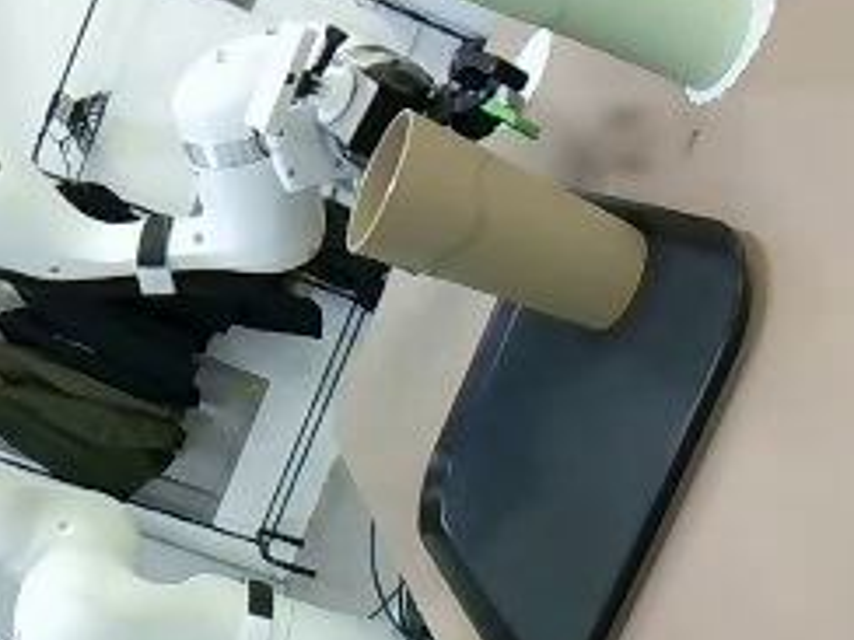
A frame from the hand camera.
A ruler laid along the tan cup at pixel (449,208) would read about 16.3 cm.
